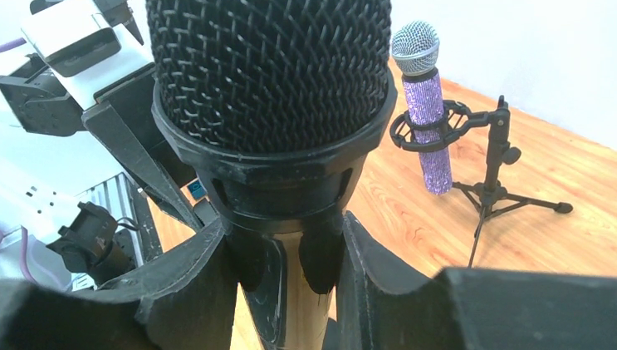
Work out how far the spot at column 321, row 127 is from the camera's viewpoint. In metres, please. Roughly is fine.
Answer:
That's 0.08 m.
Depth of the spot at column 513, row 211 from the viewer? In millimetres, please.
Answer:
538 mm from the camera.
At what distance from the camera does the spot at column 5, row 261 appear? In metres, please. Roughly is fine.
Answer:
Its depth is about 0.71 m.
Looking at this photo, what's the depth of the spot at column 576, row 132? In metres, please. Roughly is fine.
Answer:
The spot at column 576, row 132 sits about 0.62 m away.
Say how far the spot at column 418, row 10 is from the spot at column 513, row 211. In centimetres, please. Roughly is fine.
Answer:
I'd say 49 cm.
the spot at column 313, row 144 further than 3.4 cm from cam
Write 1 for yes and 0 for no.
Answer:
1
